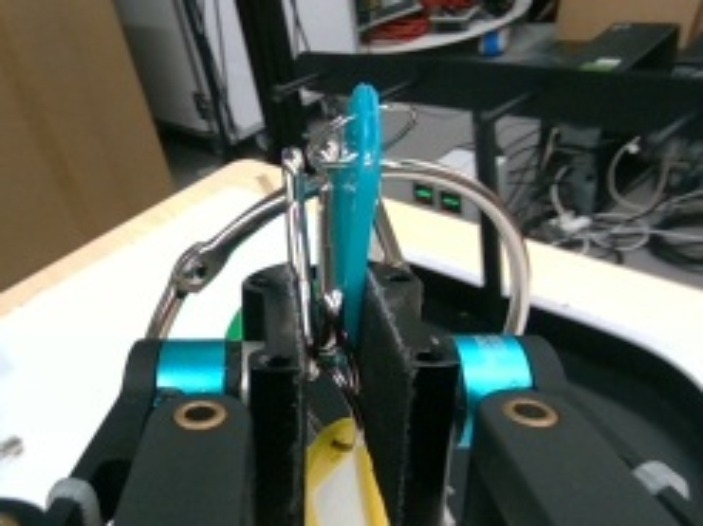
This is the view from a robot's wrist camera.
### Camera distance of pixel 496,322?
Estimated at 42 cm.

### How far from the camera would you say pixel 582,206 is?
Looks like 175 cm.

### So how much further back is pixel 260,55 than pixel 72,348, then?
91 cm farther.

### Which would the camera see as farther away: pixel 44,1 or pixel 653,422?
Pixel 44,1 is more distant.

### Any idea how far pixel 260,55 is from pixel 496,322?
It's about 114 cm.

### Quick one: depth of pixel 593,254?
About 159 cm.

